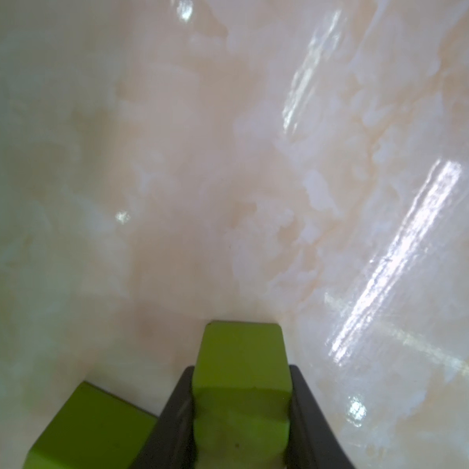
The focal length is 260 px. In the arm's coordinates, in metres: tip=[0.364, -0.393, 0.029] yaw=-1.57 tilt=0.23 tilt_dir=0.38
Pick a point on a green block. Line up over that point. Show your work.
Green block: at (241, 373)
Spot straight below the gripper: (240, 378)
Error right in the picture ≈ 0.002 m
Error up in the picture ≈ 0.013 m
Picture right, in the arm's axes = (cos(yaw), sin(yaw)) = (cos(-1.57), sin(-1.57)) = (0.001, -1.000)
Picture up, in the arm's axes = (-sin(yaw), cos(yaw)) = (1.000, 0.001)
Move = error right × picture right + error up × picture up = 0.002 × (0.001, -1.000) + 0.013 × (1.000, 0.001) = (0.013, -0.002) m
New position = tip + move = (0.364, -0.393) + (0.013, -0.002) = (0.377, -0.395) m
Length of the move = √(0.013² + (-0.002)²) = 0.013 m
Lined up before the move (within 0.02 m)? 0.013 < 0.02, so yes
